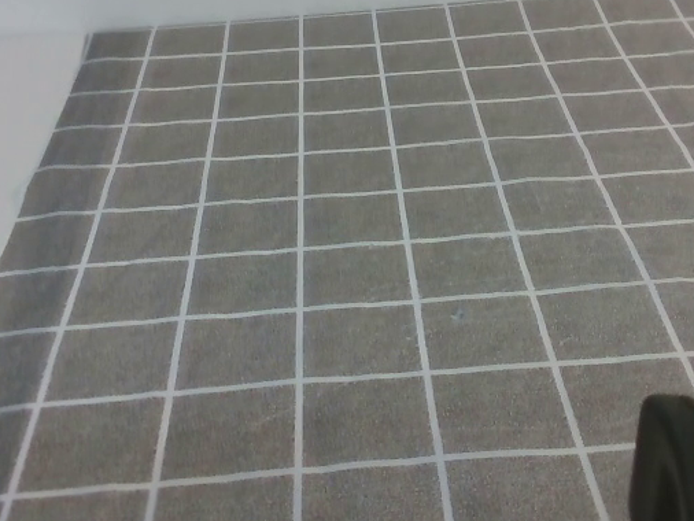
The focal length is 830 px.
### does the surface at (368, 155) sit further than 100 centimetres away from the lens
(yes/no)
no

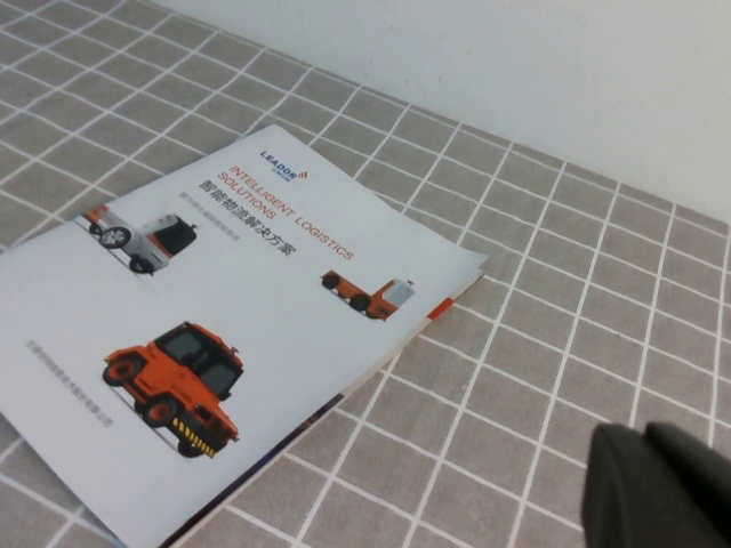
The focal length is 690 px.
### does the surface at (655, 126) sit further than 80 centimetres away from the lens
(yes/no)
no

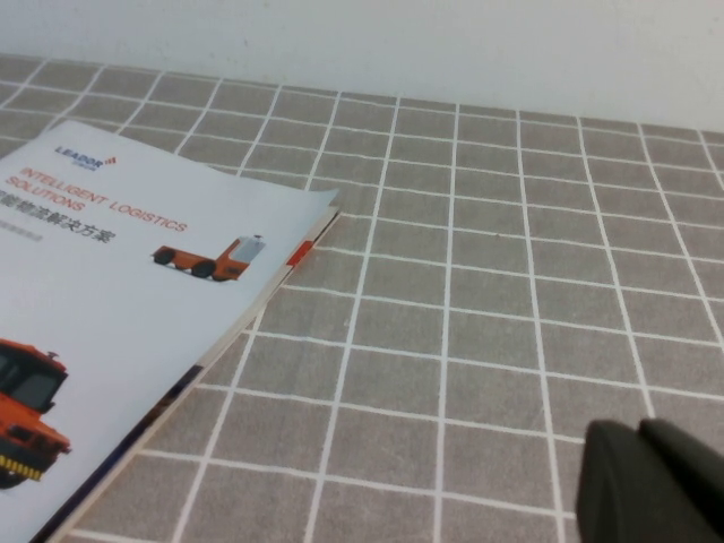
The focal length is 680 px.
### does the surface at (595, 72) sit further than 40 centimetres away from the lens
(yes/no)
yes

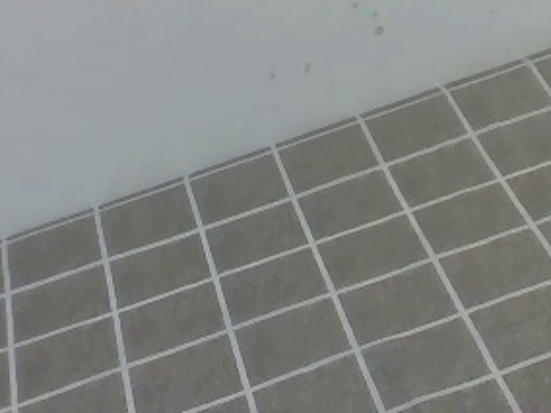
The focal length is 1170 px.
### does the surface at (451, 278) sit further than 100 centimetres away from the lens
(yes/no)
no

